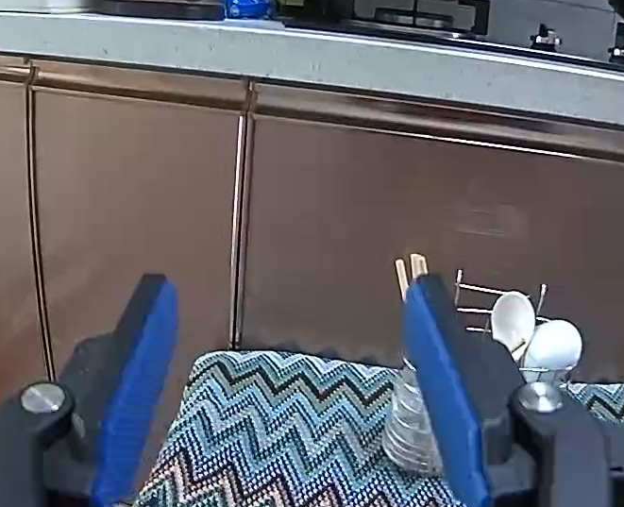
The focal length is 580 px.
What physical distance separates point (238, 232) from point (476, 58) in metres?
0.29

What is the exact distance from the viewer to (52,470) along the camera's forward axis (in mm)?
73

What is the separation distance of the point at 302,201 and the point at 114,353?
48.6cm

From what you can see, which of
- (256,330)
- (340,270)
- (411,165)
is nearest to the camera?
(411,165)

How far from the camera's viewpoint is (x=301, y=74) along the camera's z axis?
0.52 metres

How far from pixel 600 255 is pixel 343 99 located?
1.018ft

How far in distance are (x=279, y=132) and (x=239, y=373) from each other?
25.0 cm

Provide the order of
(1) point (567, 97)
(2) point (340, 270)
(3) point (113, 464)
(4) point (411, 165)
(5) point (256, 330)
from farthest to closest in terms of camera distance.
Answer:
1. (5) point (256, 330)
2. (2) point (340, 270)
3. (4) point (411, 165)
4. (1) point (567, 97)
5. (3) point (113, 464)

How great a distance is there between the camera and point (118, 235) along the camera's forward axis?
0.63 metres

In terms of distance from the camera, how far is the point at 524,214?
54.4 centimetres

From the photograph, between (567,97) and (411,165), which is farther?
(411,165)

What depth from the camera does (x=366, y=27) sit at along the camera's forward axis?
2.323 feet

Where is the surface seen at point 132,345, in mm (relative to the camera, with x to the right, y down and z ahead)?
(-31, 17, 99)

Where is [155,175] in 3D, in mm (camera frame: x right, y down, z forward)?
(-165, -79, 591)

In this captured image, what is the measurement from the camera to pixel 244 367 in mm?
603

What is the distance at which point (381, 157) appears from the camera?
1.781 ft

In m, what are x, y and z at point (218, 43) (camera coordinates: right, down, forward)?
(-0.089, -0.196, 0.517)

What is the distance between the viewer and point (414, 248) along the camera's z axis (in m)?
0.58

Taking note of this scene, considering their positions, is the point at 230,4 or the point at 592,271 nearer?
the point at 592,271

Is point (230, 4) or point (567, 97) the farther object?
point (230, 4)

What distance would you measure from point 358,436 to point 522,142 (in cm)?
31.4

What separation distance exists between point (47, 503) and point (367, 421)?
0.51 m

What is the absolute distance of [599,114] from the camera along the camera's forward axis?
1.587 ft
